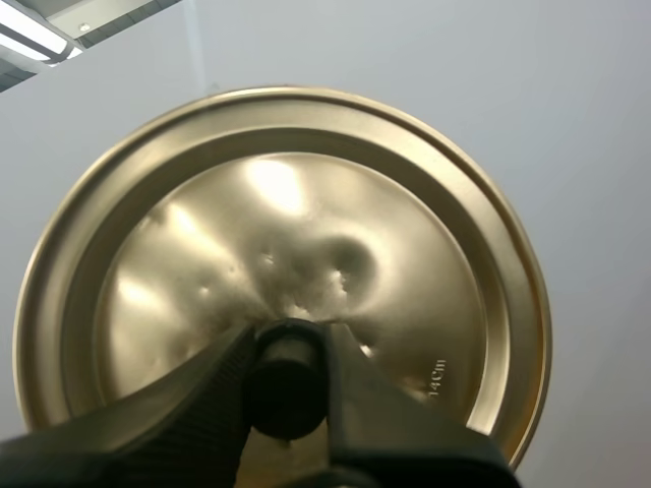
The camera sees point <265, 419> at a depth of 108 millimetres.
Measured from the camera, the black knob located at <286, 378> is 106 millimetres away.
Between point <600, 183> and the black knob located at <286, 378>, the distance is 408 millimetres.
